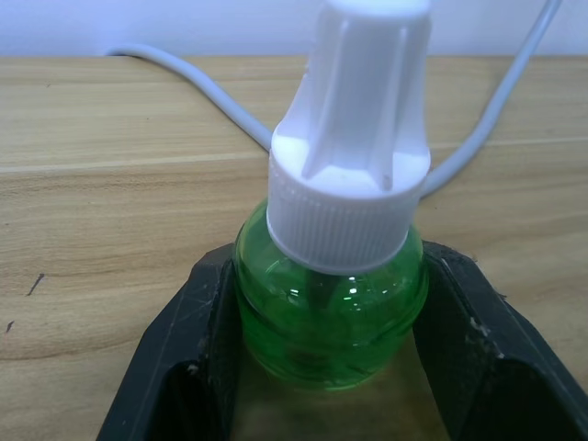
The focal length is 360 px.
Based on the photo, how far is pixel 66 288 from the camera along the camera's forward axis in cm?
10.3

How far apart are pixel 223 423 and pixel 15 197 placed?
11.1cm

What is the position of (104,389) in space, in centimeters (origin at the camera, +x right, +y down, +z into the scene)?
(-4.3, 4.0, 8.5)

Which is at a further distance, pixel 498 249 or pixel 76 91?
pixel 76 91

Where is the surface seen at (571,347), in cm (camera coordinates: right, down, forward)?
(7.6, 3.5, 9.7)

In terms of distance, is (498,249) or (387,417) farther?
(498,249)

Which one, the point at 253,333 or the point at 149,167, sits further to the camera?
the point at 149,167

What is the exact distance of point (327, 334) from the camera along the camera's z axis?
0.224 feet

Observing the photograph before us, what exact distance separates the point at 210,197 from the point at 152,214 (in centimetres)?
2.1

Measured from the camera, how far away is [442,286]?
0.232ft

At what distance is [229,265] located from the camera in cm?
7.6

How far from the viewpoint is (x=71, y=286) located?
0.341 feet

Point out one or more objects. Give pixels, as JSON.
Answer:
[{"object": "capped green new bottle", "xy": [334, 302]}]

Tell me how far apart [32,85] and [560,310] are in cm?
23.9

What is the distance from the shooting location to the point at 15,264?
0.11 meters

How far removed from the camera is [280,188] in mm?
61

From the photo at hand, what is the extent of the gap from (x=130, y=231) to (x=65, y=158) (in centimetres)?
5.0

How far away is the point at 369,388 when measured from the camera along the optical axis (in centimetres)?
8.8
